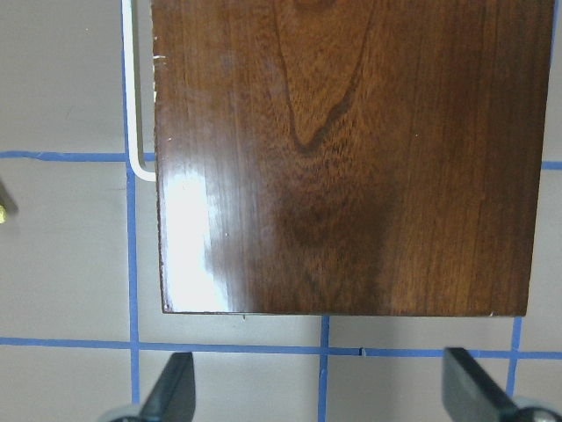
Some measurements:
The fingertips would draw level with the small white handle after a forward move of 178 mm.
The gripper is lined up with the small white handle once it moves 135 mm to the left and 193 mm up.
